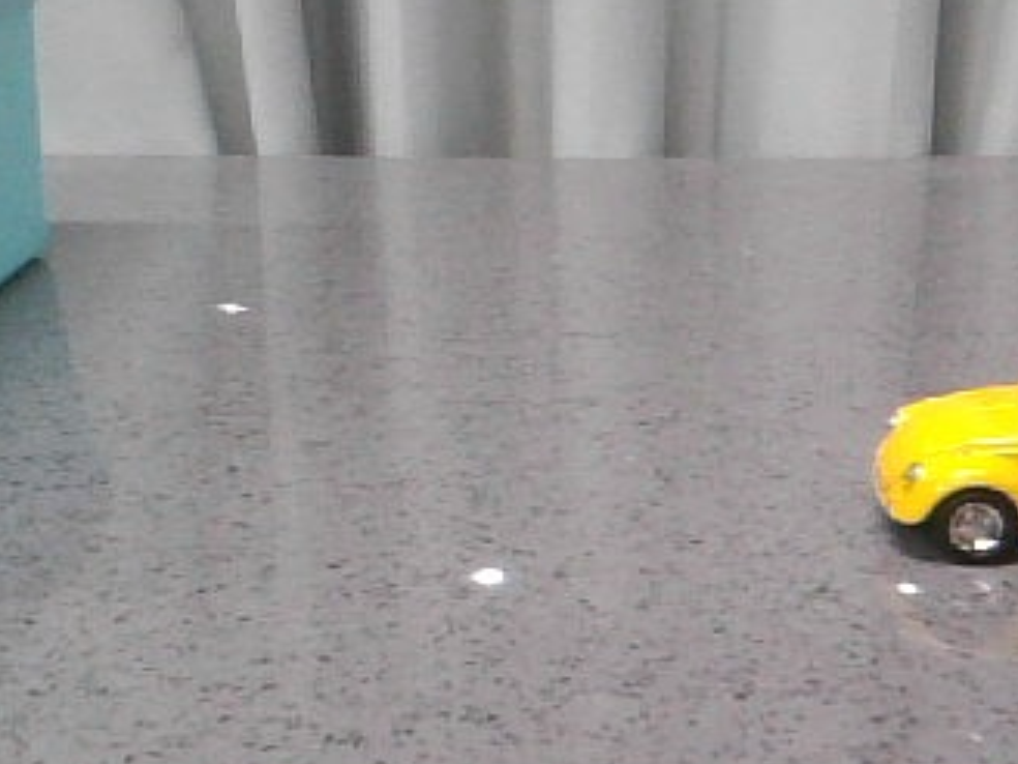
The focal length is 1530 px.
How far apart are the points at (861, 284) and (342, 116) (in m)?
0.307
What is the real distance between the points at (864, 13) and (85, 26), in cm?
37.0
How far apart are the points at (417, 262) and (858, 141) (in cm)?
23.1
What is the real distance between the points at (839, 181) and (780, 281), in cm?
6.4
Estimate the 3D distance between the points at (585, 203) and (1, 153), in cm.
31.7
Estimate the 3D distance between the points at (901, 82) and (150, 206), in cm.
37.3
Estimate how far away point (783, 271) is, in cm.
79.4
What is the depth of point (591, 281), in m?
0.779
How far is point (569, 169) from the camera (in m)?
0.760
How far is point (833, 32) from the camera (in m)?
0.737
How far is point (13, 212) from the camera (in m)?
0.523
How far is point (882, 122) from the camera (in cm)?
74.3
